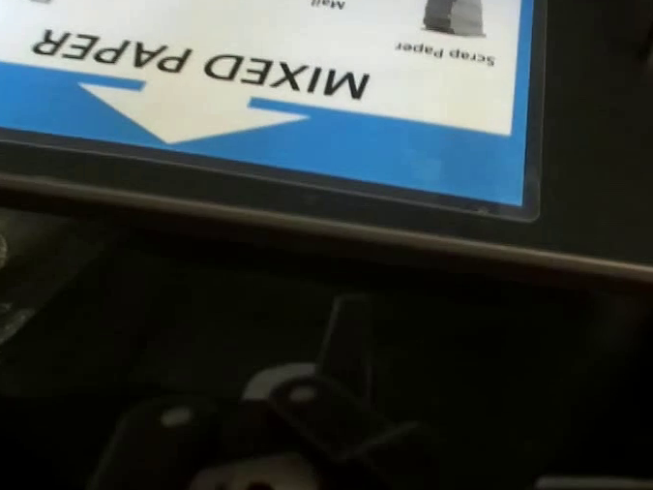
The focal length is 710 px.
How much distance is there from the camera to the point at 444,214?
0.869ft

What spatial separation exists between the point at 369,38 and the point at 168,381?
1.216 ft

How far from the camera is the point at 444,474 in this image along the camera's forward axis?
0.09 m

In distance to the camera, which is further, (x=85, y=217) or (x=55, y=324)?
(x=55, y=324)

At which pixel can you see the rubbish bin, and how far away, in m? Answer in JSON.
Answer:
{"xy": [608, 160], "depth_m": 0.281}

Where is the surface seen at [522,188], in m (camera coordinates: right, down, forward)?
(0.077, -0.022, 0.271)

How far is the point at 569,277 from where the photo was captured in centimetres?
25.6

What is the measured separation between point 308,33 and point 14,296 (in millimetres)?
244

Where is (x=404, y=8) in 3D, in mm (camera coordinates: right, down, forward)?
(39, -118, 350)

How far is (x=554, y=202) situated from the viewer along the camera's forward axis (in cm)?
26.7

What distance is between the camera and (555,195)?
269 millimetres

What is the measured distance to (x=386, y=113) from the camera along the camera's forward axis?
299 millimetres

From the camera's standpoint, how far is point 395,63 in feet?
1.05

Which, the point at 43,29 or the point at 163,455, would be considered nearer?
the point at 163,455

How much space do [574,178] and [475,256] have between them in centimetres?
5.7

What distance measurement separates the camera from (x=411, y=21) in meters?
0.34

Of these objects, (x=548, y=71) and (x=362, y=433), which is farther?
(x=548, y=71)

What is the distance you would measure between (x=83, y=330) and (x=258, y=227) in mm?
294
